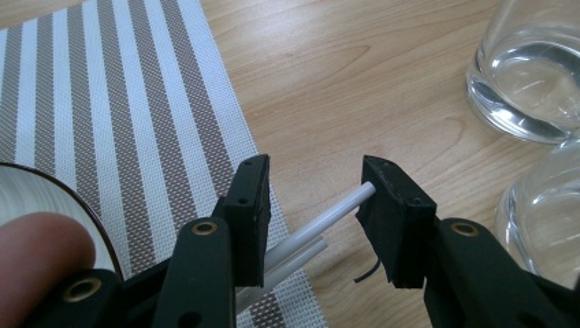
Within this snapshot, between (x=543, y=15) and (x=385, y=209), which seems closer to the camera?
(x=385, y=209)

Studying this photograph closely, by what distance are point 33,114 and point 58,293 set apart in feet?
0.585

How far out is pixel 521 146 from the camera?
0.133 meters

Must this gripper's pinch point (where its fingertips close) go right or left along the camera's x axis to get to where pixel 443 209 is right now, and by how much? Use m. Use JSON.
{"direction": "right", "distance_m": 0.056}

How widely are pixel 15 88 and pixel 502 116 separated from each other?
0.279 m

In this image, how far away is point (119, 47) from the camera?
19.4cm

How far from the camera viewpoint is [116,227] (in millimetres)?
139

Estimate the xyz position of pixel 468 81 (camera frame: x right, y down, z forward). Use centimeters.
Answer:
(8.8, -4.1, 14.6)

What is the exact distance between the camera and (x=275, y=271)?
0.280 ft

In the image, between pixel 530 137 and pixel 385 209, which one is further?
pixel 530 137

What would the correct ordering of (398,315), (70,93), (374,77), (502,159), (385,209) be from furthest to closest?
(70,93), (374,77), (502,159), (398,315), (385,209)

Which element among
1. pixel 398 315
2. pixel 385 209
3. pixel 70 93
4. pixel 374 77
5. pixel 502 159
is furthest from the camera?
pixel 70 93

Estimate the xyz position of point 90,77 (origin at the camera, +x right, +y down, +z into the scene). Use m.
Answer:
(-0.125, -0.054, 0.185)

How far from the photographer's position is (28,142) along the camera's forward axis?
0.168 metres

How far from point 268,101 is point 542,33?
123mm

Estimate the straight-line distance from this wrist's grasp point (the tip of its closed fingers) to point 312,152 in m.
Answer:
0.033

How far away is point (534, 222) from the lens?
0.390 feet

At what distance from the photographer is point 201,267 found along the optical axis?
5.5cm

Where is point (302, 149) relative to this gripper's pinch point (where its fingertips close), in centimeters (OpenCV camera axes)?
(-0.3, -1.4, 3.2)

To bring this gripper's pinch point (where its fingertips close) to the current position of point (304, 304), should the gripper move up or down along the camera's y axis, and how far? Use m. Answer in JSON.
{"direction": "down", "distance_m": 0.048}

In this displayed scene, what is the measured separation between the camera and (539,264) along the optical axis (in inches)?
4.44

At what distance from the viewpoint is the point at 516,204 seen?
11.9 cm

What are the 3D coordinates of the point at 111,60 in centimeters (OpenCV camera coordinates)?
(-11.4, -6.6, 18.9)

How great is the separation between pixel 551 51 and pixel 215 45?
0.551 ft

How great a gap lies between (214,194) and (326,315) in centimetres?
7.2

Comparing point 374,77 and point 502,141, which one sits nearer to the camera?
point 502,141

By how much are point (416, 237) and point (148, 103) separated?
158mm
